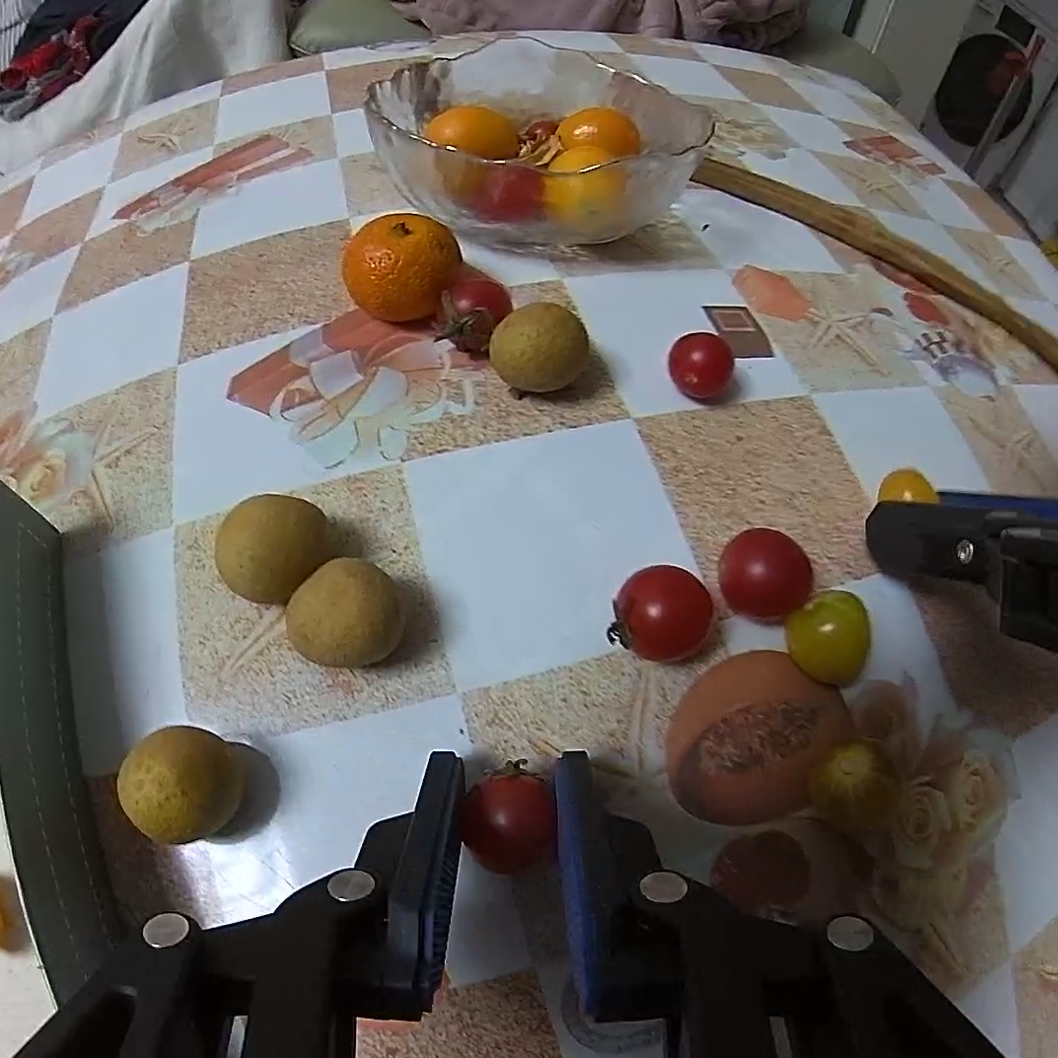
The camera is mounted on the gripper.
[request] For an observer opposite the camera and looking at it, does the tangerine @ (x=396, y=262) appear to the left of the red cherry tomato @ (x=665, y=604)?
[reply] No
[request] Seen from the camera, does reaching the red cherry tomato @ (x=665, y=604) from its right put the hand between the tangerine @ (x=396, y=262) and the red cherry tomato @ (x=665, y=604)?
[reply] No
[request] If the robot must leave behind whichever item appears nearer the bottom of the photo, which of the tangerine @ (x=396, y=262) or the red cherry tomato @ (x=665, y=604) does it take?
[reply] The tangerine
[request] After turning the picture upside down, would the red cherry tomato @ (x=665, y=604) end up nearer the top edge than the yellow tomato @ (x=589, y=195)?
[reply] Yes
